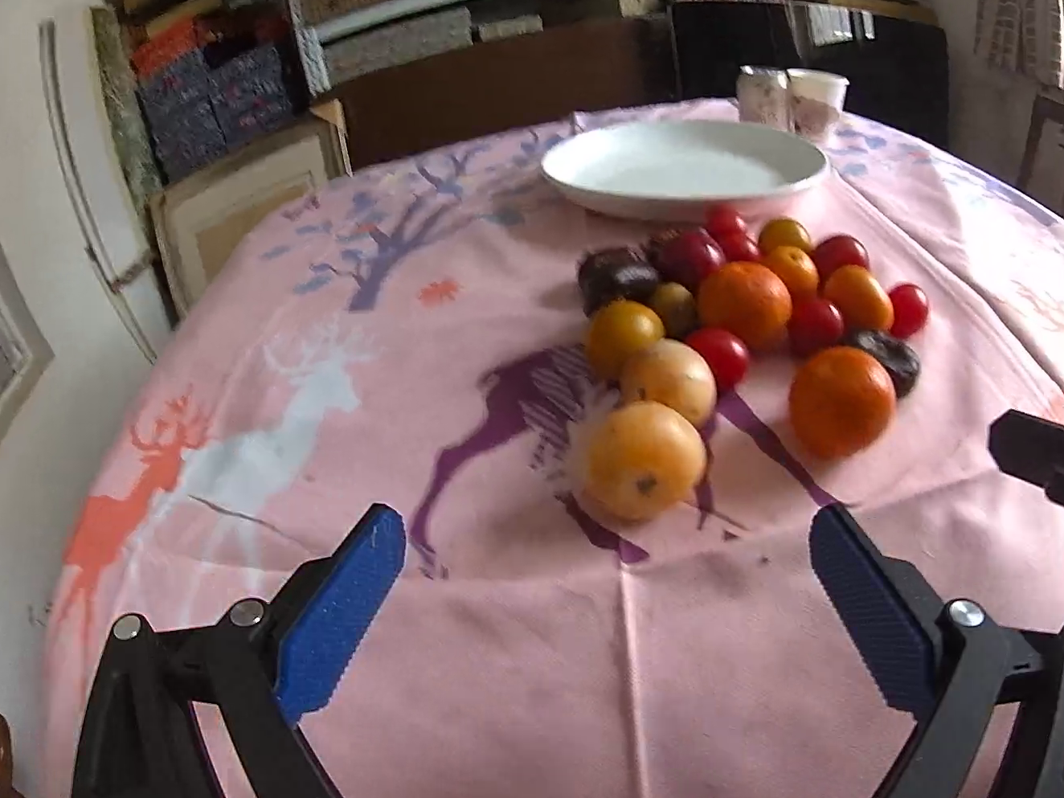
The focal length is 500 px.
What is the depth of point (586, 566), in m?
0.168
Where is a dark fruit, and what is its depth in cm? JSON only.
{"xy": [887, 348], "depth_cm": 20.8}
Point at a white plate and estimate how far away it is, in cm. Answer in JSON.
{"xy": [642, 170], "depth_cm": 45.5}
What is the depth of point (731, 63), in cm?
106.2
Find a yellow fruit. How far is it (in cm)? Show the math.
Position in the image: (624, 326)
Edge pixels: (588, 362), (648, 307)
Span in the image = sqrt((648 - 588)^2 + (362 - 307)^2) = 81 px
True span: about 3.8 cm
Depth = focal length * true span / span in the image = 500 * 3.8 / 81 = 23.5 cm
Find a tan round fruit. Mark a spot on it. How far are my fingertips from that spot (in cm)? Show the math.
Where the fingertips would meet: at (605, 501), depth: about 13.1 cm
Tan round fruit: at (646, 457), depth: about 16.4 cm
Ahead = object depth - fingertip depth = 16.4 - 13.1 = 3.3 cm
Right of the fingertips: about 1.4 cm
Down from the fingertips: about -0.6 cm
Distance = sqrt(ahead^2 + right^2 + down^2) = sqrt(3.3^2 + 1.4^2 + (-0.6)^2) = 3.6 cm
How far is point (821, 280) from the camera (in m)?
0.261
